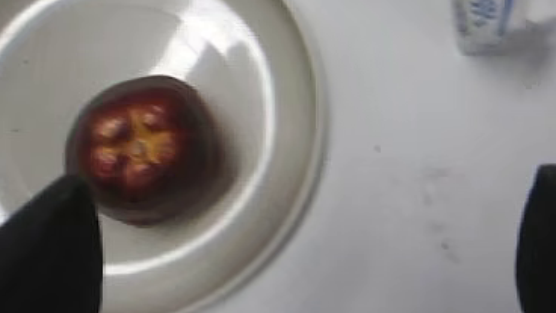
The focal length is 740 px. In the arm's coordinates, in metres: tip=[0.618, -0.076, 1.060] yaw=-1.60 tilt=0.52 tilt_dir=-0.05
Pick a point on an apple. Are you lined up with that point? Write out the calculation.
Apple: pixel (142, 148)
Going straight down, the gripper lands at: (300, 172)
Error right in the picture ≈ -0.068 m
Error up in the picture ≈ 0.012 m
Picture right, in the arm's axes = (cos(yaw), sin(yaw)) = (cos(-1.60), sin(-1.60)) = (-0.029, -1.000)
Picture up, in the arm's axes = (-sin(yaw), cos(yaw)) = (1.000, -0.029)
Move = error right × picture right + error up × picture up = -0.068 × (-0.029, -1.000) + 0.012 × (1.000, -0.029) = (0.014, 0.068) m
New position = tip + move = (0.618, -0.076) + (0.014, 0.068) = (0.632, -0.008) m
Distance to move = √(0.014² + 0.068²) = 0.069 m
Lined up (within 0.02 m)? 0.069 ≥ 0.02, so no
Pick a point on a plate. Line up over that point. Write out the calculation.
Plate: pixel (5, 59)
Going straight down, the gripper lands at: (300, 172)
Error right in the picture ≈ -0.148 m
Error up in the picture ≈ 0.057 m
Picture right, in the arm's axes = (cos(yaw), sin(yaw)) = (cos(-1.60), sin(-1.60)) = (-0.029, -1.000)
Picture up, in the arm's axes = (-sin(yaw), cos(yaw)) = (1.000, -0.029)
Move = error right × picture right + error up × picture up = -0.148 × (-0.029, -1.000) + 0.057 × (1.000, -0.029) = (0.061, 0.146) m
New position = tip + move = (0.618, -0.076) + (0.061, 0.146) = (0.679, 0.070) m
Distance to move = √(0.061² + 0.146²) = 0.158 m
Lined up before the move (within 0.02 m)? 0.158 ≥ 0.02, so no
